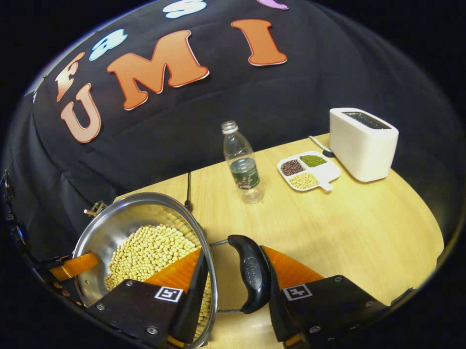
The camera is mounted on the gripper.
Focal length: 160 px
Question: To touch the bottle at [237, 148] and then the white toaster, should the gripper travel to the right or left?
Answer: right

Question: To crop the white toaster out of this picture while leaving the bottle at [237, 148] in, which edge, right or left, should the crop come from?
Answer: right

